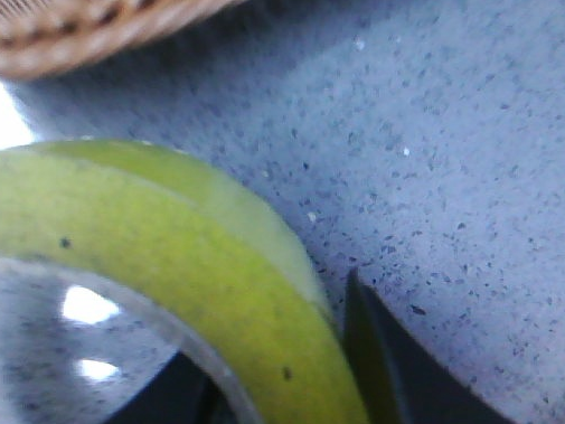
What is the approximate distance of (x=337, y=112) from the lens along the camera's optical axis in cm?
21.3

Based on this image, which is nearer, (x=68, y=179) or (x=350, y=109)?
(x=68, y=179)

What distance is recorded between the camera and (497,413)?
73 millimetres

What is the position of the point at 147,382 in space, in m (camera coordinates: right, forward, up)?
(-0.046, 0.193, -0.058)

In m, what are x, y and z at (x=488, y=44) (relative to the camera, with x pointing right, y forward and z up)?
(0.085, 0.226, 0.070)

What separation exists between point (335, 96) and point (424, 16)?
52 mm

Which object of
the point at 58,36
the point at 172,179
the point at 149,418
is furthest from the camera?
the point at 58,36

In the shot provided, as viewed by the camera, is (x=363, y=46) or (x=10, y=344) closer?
(x=10, y=344)

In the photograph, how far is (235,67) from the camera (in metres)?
0.208

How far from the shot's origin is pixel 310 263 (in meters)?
0.190

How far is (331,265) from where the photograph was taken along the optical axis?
0.208 metres

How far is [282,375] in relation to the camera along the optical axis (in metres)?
0.078

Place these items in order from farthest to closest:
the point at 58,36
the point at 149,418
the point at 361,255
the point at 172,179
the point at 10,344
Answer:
the point at 361,255 > the point at 10,344 > the point at 58,36 > the point at 172,179 > the point at 149,418

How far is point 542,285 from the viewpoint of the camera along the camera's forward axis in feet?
0.729

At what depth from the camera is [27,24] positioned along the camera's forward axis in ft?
0.439

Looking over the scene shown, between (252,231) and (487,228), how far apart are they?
0.140 m

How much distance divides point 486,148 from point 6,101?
0.182 meters

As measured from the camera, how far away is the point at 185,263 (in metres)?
0.076

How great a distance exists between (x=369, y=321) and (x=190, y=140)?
12.6 cm

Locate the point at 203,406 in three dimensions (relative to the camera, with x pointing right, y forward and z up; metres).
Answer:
(-0.011, 0.075, -0.026)

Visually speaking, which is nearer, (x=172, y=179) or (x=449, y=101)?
(x=172, y=179)

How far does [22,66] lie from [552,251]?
201 millimetres
